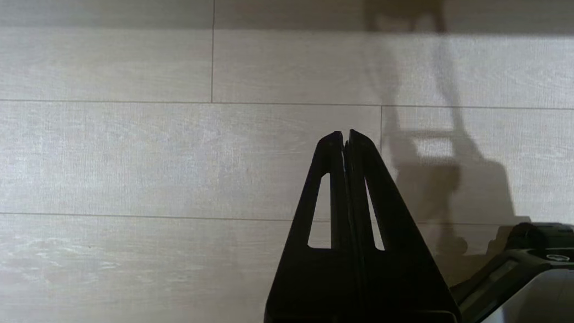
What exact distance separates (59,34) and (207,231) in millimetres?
427

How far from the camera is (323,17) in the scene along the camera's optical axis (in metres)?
0.601

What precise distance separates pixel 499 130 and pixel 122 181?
0.647m

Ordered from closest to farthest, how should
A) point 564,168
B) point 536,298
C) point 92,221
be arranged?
1. point 536,298
2. point 564,168
3. point 92,221

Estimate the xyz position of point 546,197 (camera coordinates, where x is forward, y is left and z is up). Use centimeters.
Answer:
(56.9, -43.3, -6.1)

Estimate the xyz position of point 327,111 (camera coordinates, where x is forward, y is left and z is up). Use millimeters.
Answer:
(604, -70, 85)

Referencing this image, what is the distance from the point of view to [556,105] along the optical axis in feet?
1.846

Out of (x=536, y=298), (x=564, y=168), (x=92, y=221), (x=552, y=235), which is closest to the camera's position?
(x=536, y=298)

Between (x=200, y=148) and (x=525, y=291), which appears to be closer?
(x=525, y=291)

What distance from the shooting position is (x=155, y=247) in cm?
64.2

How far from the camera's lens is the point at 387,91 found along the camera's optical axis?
59.3 cm

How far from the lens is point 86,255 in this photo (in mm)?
658

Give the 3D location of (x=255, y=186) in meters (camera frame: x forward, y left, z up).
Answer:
(0.620, 0.052, -0.042)

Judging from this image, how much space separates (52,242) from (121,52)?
35.6 cm

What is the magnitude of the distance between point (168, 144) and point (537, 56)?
0.639m

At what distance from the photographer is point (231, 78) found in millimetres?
620

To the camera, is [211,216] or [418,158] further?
[211,216]

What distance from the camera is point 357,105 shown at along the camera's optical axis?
0.599 metres

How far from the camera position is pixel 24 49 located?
65.8 centimetres

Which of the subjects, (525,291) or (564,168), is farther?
(564,168)

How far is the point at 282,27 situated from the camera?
1.997 feet

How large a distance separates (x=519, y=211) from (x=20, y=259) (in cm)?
87.0

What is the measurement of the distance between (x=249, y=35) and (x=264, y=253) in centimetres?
37.1
